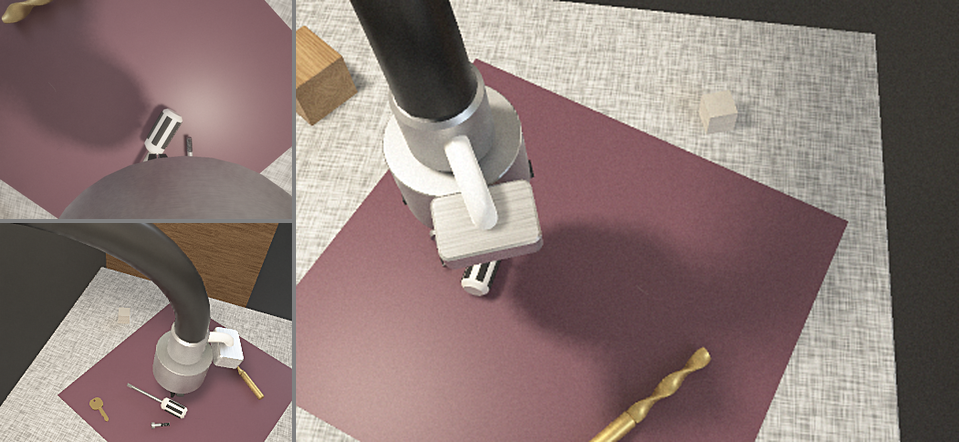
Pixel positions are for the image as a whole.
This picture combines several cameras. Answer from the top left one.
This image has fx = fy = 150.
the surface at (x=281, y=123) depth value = 166mm
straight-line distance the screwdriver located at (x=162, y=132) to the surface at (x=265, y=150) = 123mm
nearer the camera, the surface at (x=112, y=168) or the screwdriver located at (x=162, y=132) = the screwdriver located at (x=162, y=132)
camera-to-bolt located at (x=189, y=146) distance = 165mm
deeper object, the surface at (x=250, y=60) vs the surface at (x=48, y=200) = the surface at (x=48, y=200)
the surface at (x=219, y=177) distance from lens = 31mm
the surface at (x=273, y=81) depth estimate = 157mm
